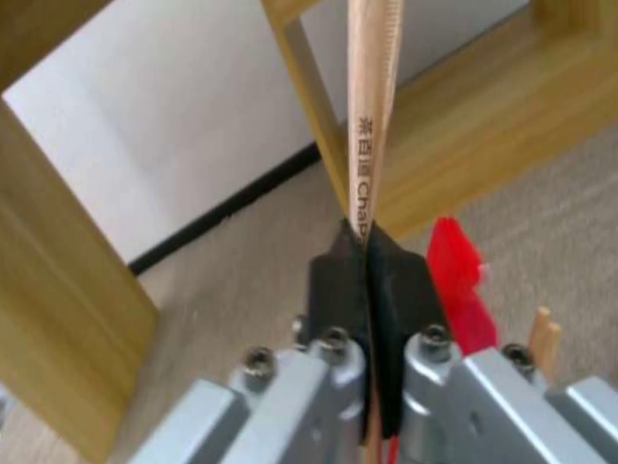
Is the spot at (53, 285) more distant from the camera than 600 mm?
Yes
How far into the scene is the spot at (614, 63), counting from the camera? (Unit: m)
Approximately 0.625 m
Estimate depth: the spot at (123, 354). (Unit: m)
Approximately 0.912 m
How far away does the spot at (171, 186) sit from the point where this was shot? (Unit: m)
Approximately 1.195 m
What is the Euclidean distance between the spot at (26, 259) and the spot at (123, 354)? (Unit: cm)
Approximately 25.3 cm
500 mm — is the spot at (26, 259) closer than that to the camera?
No
